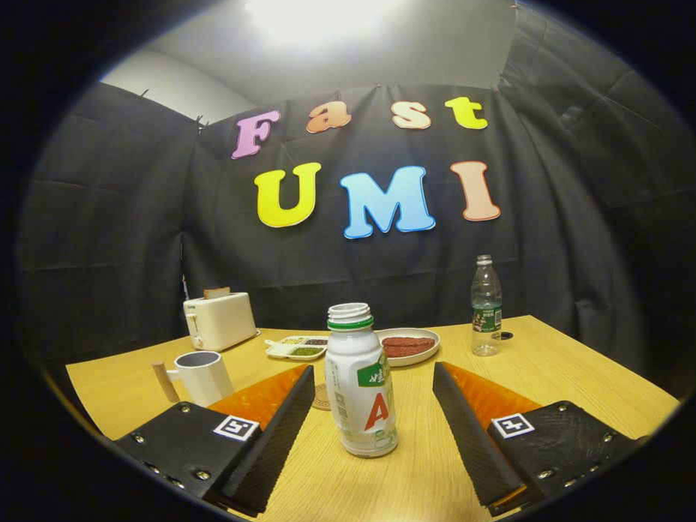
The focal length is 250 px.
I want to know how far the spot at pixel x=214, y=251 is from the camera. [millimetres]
roughly 1055 mm

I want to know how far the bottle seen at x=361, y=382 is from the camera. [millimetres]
roughly 170 mm

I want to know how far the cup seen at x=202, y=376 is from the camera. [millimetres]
roughly 252 mm

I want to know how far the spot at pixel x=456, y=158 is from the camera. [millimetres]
roughly 873 mm

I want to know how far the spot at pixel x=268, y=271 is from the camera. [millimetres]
roughly 988 mm

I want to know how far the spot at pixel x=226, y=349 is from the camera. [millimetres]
roughly 612 mm

